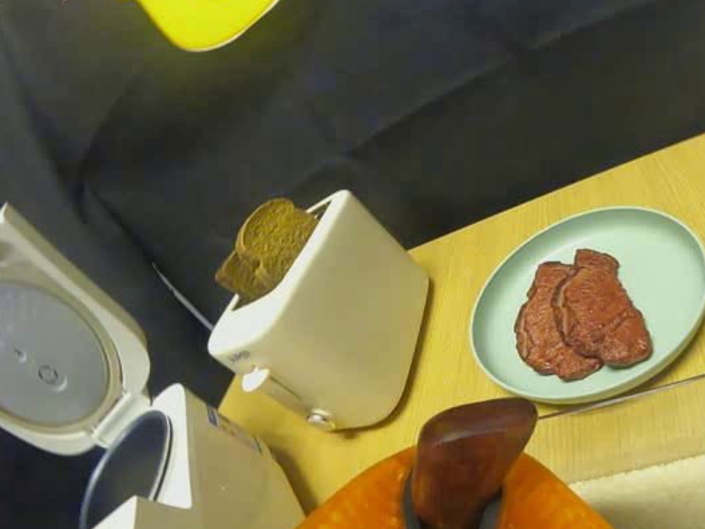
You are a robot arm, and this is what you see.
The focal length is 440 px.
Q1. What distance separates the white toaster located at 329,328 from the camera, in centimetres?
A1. Close to 34 centimetres.

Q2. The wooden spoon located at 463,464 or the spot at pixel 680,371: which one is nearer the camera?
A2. The wooden spoon located at 463,464 is nearer the lens.

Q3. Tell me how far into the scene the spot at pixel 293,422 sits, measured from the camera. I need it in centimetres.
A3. About 48 centimetres from the camera.

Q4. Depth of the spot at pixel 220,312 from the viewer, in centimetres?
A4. I'd say 80 centimetres.

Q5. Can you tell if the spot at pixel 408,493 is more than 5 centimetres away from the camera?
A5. yes

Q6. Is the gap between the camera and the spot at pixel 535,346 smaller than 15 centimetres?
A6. no

